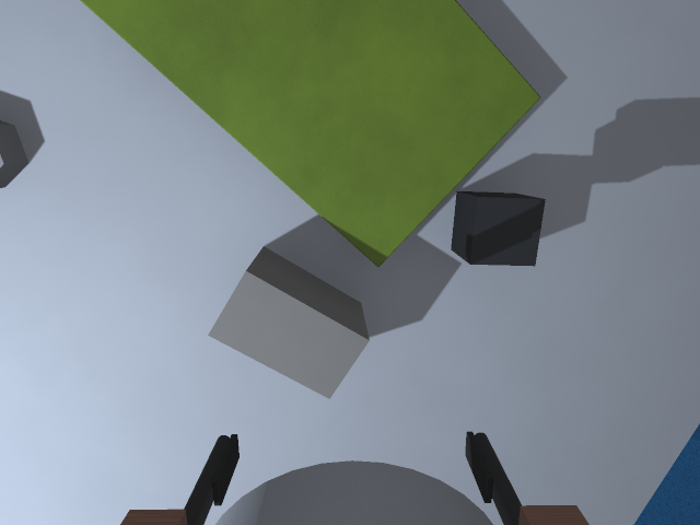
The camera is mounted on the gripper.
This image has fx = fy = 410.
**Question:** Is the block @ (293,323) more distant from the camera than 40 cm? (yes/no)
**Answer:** No.

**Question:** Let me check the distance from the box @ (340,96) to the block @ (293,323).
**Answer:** Around 12.8 cm.

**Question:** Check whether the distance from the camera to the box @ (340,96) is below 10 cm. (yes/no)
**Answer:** No.

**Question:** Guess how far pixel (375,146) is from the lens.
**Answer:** Estimated at 23.9 cm.

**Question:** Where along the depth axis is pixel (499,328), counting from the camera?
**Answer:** 29.4 cm.

